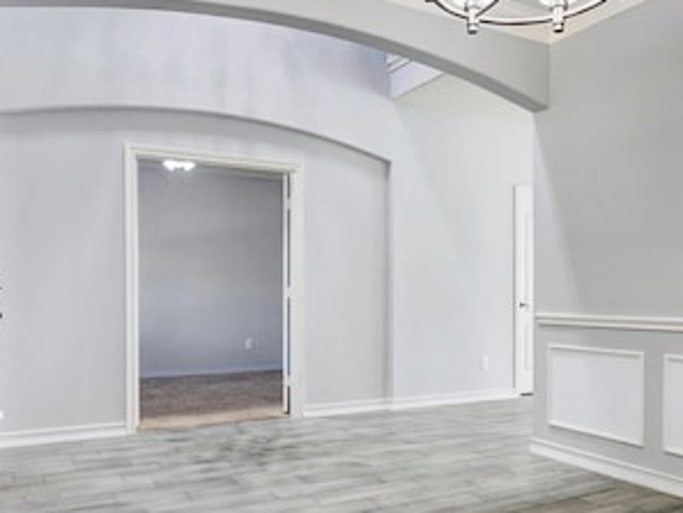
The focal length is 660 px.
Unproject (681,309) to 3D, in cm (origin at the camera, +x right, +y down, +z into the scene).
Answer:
(171, 27, 317)

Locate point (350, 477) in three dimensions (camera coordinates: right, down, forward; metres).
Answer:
(0.06, 1.24, 3.65)

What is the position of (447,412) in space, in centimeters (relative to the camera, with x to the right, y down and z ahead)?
(92, 135, 554)

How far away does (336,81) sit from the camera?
5751mm

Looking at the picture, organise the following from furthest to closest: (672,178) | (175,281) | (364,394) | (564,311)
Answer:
(175,281), (364,394), (564,311), (672,178)

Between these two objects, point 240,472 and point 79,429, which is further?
point 79,429

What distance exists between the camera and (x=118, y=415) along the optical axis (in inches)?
194

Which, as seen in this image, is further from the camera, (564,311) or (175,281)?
(175,281)

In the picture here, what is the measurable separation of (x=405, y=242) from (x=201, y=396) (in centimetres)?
260

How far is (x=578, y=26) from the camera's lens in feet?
12.3

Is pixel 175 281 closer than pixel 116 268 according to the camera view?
No

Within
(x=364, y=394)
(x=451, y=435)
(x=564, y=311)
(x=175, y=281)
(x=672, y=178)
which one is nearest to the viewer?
(x=672, y=178)

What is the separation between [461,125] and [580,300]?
9.64ft

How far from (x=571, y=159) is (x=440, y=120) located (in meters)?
2.50

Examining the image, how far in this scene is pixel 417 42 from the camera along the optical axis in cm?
356

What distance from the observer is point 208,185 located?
8.76 meters

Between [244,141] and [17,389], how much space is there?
8.15 feet

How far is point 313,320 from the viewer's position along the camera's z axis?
5.65 m

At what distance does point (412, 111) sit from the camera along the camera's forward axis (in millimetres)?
6053

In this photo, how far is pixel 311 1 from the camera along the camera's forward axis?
332 centimetres

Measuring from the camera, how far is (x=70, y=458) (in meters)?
4.19

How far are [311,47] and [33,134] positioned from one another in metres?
2.25

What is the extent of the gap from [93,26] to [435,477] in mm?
3882
